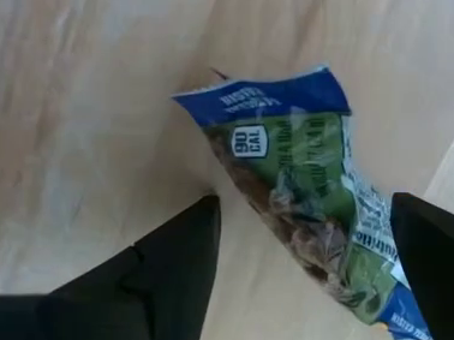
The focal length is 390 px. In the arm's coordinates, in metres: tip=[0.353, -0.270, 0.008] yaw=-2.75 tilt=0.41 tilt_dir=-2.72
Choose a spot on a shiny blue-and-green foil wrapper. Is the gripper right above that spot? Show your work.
Shiny blue-and-green foil wrapper: pixel (306, 201)
Going straight down, the gripper lands at: (303, 206)
Offset right in the picture ≈ -0.004 m
Offset up in the picture ≈ 0.007 m
Picture right, in the arm's axes = (cos(yaw), sin(yaw)) = (cos(-2.75), sin(-2.75)) = (-0.924, -0.382)
Picture up, in the arm's axes = (-sin(yaw), cos(yaw)) = (0.382, -0.924)
Move = offset right · picture right + offset up · picture up = -0.004 · (-0.924, -0.382) + 0.007 · (0.382, -0.924) = (0.006, -0.005) m
Target = tip + move = (0.353, -0.270) + (0.006, -0.005) = (0.359, -0.275) m
Distance to move = √(0.006² + (-0.005)²) = 0.008 m
Lined up (within 0.02 m)? 0.008 < 0.02, so yes
